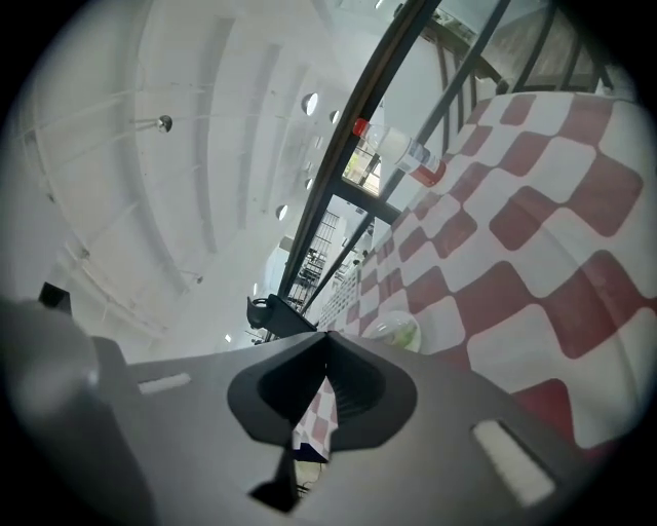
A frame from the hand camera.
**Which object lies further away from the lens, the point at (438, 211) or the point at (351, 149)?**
The point at (351, 149)

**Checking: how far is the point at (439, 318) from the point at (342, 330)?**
14.7 inches

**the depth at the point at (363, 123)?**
9.2 inches

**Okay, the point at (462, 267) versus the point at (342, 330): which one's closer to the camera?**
The point at (462, 267)

